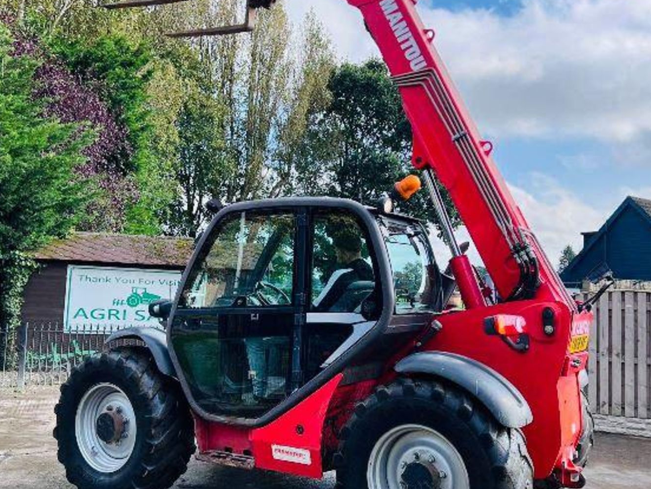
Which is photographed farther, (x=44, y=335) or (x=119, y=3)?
(x=44, y=335)

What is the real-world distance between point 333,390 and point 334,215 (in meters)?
1.11

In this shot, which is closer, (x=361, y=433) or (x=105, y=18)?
(x=361, y=433)

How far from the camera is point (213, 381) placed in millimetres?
4642

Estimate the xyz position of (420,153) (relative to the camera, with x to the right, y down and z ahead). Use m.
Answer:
(0.62, -0.58, 4.51)

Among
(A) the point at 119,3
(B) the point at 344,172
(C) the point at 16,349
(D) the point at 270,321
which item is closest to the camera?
(D) the point at 270,321

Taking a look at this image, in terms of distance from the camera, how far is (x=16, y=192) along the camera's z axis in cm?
1291

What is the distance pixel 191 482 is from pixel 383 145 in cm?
2309

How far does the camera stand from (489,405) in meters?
3.53

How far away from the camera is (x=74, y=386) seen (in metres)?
5.18

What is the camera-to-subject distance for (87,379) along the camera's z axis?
5.14 meters

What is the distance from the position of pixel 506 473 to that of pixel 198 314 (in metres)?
2.30

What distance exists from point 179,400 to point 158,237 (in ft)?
35.4

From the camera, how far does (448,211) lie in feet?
17.3

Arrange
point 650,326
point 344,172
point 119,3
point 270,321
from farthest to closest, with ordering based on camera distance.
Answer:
point 344,172 → point 650,326 → point 119,3 → point 270,321

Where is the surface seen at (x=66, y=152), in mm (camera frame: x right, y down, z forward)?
(-4815, -1704, 13329)

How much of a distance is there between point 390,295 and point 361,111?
2446 centimetres

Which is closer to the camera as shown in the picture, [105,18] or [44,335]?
[44,335]

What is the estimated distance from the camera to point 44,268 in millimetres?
14005

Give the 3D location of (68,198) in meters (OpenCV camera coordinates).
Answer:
(-4.82, -0.86, 13.46)

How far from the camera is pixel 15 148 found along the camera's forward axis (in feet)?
41.4

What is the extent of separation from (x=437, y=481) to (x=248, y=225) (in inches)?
82.6

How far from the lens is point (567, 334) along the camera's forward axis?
12.2 ft
